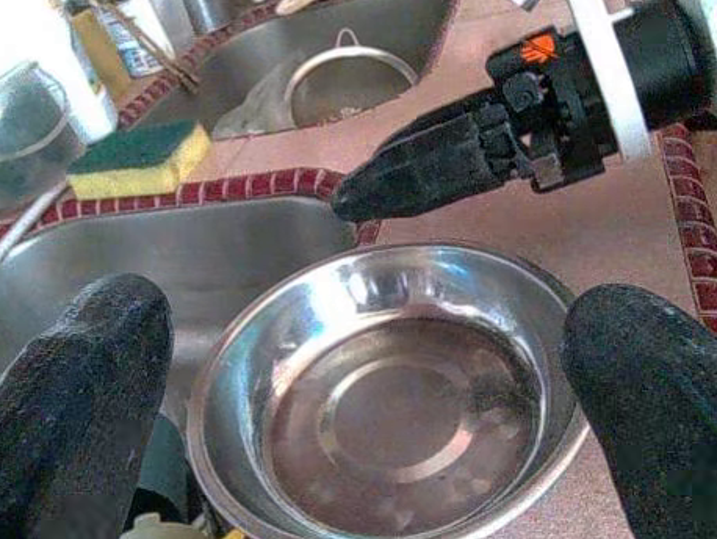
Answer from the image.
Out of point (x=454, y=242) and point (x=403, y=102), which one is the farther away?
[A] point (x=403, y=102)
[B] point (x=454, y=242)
A
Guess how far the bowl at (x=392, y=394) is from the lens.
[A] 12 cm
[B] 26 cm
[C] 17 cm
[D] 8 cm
B
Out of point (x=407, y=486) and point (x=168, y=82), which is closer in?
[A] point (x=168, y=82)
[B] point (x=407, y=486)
B
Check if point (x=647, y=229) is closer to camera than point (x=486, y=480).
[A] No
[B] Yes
A
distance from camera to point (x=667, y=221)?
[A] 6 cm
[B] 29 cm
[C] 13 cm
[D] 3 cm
B
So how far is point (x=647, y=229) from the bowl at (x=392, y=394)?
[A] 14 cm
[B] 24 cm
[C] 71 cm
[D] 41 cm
A
